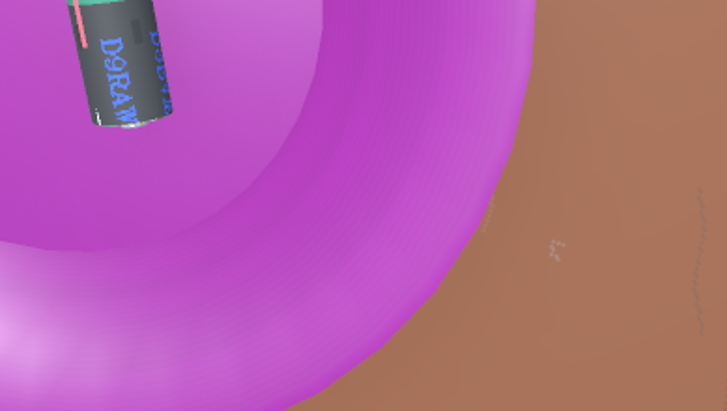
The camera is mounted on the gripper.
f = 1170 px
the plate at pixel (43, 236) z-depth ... 234 millimetres.
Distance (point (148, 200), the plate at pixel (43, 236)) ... 22 millimetres.
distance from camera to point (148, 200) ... 230 millimetres.
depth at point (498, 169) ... 210 millimetres.
